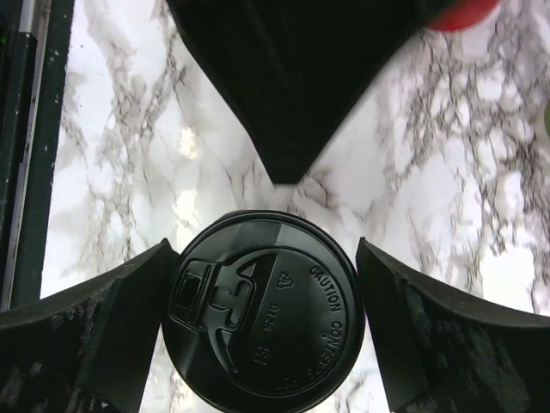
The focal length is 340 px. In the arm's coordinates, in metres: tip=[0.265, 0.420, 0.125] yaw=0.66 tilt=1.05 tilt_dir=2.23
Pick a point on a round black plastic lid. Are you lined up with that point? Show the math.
Round black plastic lid: at (264, 322)
Where the gripper would land if it went straight down: (263, 252)
Gap right in the picture: about 0.001 m
Gap up in the picture: about -0.027 m
Picture right, in the arm's axes = (cos(yaw), sin(yaw)) = (cos(0.66), sin(0.66)) = (0.790, 0.613)
Picture up, in the arm's axes = (-sin(yaw), cos(yaw)) = (-0.613, 0.790)
Move = gap right * picture right + gap up * picture up = 0.001 * (0.790, 0.613) + (-0.027) * (-0.613, 0.790) = (0.017, -0.021) m
New position = tip + move = (0.265, 0.420) + (0.017, -0.021) = (0.282, 0.399) m
Length of the move = sqrt(0.017^2 + (-0.021)^2) = 0.027 m
Lined up (within 0.02 m)? 0.027 >= 0.02, so no
